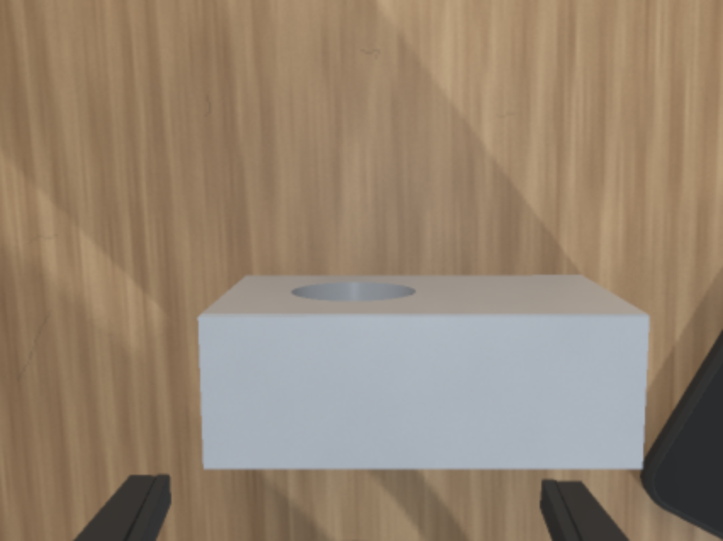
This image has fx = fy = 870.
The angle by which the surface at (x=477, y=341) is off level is 0 deg.
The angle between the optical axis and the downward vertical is 7 deg.
